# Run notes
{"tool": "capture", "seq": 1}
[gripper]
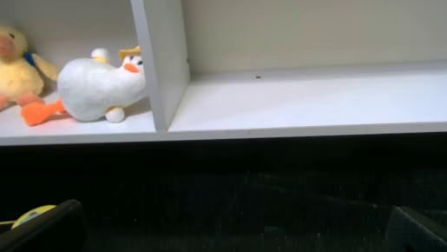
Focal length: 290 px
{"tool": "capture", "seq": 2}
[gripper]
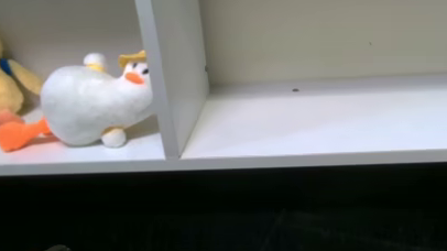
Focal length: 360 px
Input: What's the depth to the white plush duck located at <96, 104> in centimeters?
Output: 34.0 cm.
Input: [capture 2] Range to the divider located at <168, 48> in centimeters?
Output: 30.3 cm.
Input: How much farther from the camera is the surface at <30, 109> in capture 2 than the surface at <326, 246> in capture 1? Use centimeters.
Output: 19.2 cm.
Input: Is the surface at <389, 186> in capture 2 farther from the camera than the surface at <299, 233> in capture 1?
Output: Yes.
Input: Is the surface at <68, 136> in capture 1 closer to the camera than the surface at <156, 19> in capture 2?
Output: No.
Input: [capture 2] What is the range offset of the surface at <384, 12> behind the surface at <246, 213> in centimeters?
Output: 6.5 cm.
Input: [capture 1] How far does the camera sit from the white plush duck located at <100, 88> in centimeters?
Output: 32.8 cm.
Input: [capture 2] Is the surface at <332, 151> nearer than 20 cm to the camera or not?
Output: No.
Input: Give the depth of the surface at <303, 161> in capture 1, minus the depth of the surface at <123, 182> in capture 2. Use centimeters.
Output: -6.5 cm.
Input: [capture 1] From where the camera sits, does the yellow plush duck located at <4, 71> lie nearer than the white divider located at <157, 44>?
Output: No.
